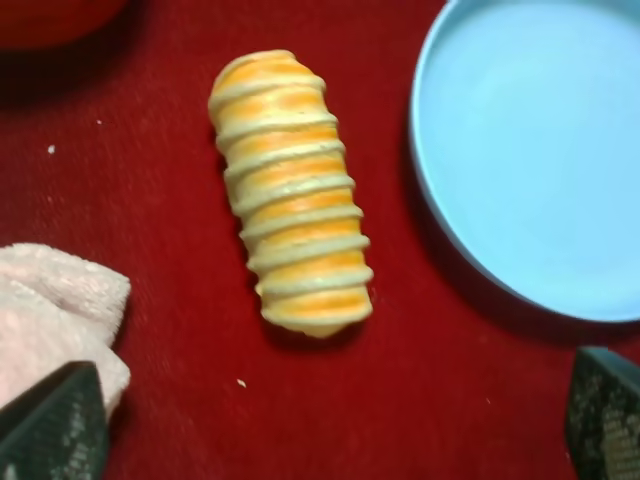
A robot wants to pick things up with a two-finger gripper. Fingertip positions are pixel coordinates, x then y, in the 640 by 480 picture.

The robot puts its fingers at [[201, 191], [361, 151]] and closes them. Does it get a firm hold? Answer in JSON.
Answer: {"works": true}

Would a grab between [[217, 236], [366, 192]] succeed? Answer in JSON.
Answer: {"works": true}

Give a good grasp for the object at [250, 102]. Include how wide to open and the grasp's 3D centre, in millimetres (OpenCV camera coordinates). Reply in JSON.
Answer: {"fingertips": [[209, 215], [365, 183]], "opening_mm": 85, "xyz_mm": [-17, -22, 319]}

